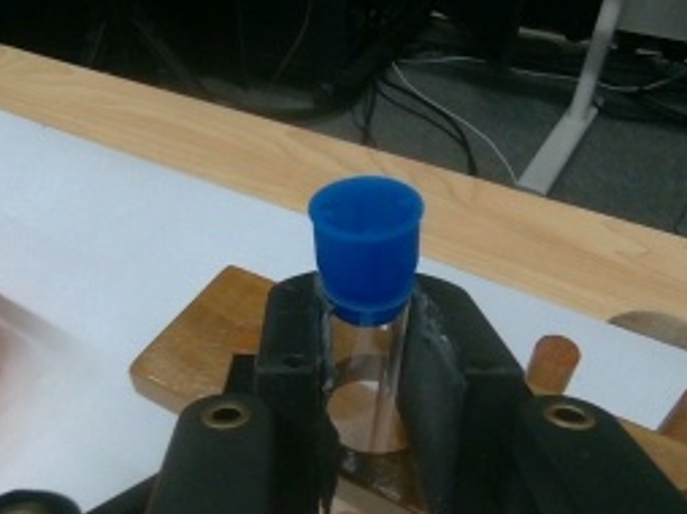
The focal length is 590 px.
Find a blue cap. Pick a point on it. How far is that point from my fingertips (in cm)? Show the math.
Where the fingertips would meet: at (350, 328), depth: about 11.2 cm
Blue cap: at (366, 209), depth: about 7.1 cm
Ahead = object depth - fingertip depth = 7.1 - 11.2 = -4.1 cm
Right of the fingertips: about -0.1 cm
Down from the fingertips: about -1.7 cm
Distance = sqrt(ahead^2 + right^2 + down^2) = sqrt((-4.1)^2 + (-0.1)^2 + (-1.7)^2) = 4.4 cm
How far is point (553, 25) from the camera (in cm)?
181.0
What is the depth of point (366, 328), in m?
0.078
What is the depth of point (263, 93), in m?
1.532
